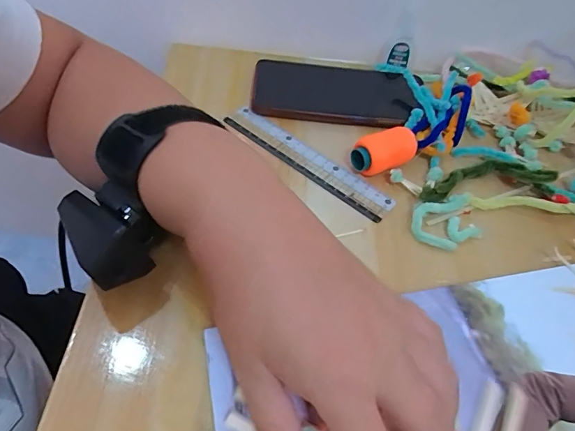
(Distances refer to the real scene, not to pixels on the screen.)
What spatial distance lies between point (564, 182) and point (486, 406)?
23.0 centimetres

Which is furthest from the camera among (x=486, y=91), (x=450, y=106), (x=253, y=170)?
(x=486, y=91)

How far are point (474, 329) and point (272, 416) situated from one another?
14.0 centimetres

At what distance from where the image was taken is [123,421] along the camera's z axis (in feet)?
0.67

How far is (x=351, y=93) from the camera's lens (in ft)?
1.35

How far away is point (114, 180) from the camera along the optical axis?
0.759ft

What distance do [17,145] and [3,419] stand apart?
0.18m

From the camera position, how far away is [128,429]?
20.2 cm

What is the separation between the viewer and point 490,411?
21.5 cm

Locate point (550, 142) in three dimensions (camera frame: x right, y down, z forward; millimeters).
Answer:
(239, -66, 367)

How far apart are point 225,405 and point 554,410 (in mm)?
179

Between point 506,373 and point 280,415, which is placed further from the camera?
point 506,373

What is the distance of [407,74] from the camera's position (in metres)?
0.38

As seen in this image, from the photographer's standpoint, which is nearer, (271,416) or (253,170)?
(271,416)

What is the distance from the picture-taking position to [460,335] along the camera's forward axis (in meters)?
0.24

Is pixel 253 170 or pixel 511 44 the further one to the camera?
pixel 511 44

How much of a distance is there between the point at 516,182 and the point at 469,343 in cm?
16.2

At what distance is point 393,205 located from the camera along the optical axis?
12.20 inches

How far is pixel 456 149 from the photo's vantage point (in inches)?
13.89

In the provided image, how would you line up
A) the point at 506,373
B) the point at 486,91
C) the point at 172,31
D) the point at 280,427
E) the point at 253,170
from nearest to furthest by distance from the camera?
the point at 280,427 < the point at 253,170 < the point at 506,373 < the point at 486,91 < the point at 172,31

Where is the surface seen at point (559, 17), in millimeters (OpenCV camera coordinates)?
(248, -180, 367)

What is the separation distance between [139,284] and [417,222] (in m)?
0.19

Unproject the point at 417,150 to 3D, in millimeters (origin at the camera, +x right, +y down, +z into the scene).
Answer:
(110, -55, 342)
